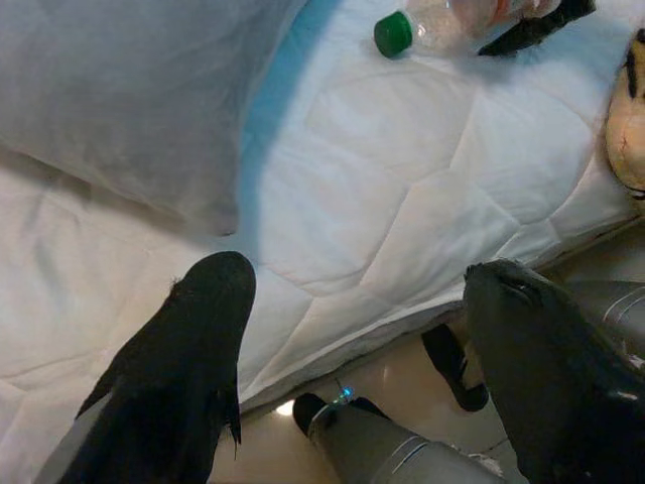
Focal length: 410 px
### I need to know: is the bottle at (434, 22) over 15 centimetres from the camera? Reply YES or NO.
YES.

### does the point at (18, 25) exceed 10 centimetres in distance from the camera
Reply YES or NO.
YES.

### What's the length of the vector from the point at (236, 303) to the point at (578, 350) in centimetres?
A straight line from the point at (236, 303) to the point at (578, 350) would be 6.4 centimetres long.

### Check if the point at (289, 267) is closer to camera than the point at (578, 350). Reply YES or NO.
NO.

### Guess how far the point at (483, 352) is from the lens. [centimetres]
Along the camera's viewing axis, the point at (483, 352) is 9.3 centimetres out.

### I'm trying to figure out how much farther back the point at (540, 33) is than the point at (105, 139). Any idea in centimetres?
The range offset of the point at (540, 33) beyond the point at (105, 139) is 12.4 centimetres.

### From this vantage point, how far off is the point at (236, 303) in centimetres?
The point at (236, 303) appears at a camera distance of 8.8 centimetres.

